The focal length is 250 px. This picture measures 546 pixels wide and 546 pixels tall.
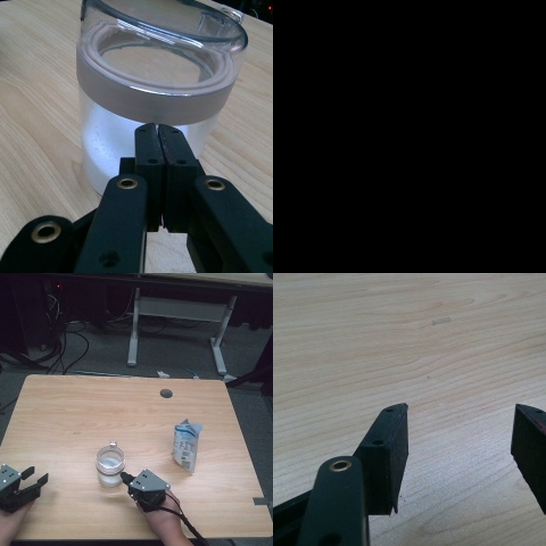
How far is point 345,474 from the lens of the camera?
65 mm

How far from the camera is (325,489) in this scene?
0.197 feet

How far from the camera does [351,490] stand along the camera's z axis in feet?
0.19

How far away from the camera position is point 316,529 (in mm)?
49
